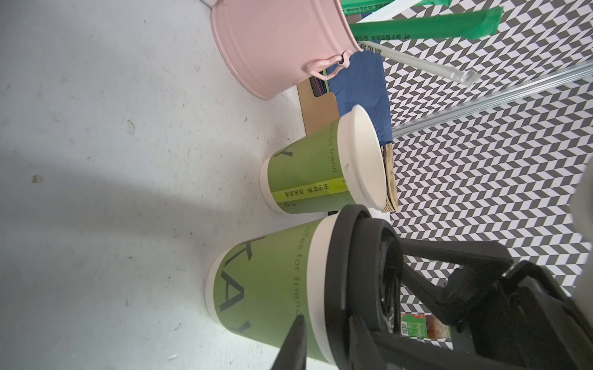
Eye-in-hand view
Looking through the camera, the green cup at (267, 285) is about 5 inches away.
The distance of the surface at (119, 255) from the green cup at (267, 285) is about 3 inches.
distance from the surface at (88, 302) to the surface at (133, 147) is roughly 3 inches
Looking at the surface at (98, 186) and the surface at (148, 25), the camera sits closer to the surface at (98, 186).
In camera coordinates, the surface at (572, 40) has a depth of 20 inches.
